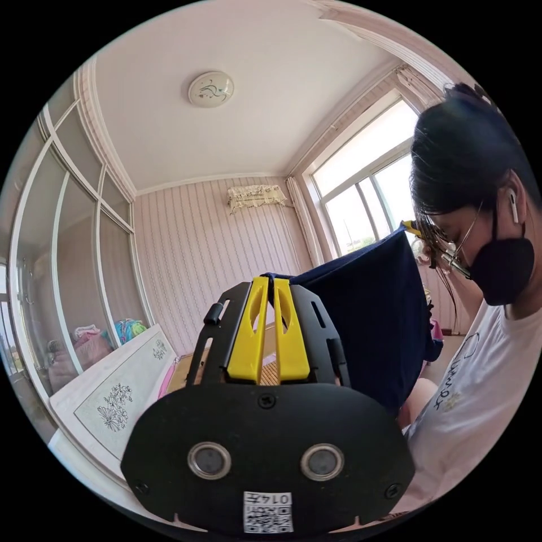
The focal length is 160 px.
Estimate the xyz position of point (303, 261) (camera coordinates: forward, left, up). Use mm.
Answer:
(3421, -676, 325)

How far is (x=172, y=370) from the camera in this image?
5.487 ft

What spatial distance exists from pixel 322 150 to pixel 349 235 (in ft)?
5.597

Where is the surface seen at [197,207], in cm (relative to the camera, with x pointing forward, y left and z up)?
(259.0, 139.4, 126.7)

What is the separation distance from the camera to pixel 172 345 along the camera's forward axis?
2.250 metres

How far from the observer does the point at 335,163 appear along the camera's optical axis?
252.5 centimetres

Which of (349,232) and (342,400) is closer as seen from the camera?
(342,400)

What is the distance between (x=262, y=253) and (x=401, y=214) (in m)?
2.525

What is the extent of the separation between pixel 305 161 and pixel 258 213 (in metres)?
1.515

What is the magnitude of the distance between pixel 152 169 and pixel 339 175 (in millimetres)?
3374

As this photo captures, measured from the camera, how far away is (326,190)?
305.4cm

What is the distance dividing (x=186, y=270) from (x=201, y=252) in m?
0.424

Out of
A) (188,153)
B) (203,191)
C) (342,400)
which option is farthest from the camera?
(203,191)

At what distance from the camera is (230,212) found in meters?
2.825

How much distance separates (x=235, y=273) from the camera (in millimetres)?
2808

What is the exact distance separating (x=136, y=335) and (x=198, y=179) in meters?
2.880

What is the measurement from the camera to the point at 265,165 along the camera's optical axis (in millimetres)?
2790

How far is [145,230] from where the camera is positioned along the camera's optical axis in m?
2.194

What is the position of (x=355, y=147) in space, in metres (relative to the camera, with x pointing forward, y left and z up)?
(1.973, -1.430, 2.212)

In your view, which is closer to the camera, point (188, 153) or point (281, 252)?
point (188, 153)

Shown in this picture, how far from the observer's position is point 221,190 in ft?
9.105

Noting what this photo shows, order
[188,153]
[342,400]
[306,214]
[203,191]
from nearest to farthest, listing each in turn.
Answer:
[342,400] < [188,153] < [203,191] < [306,214]
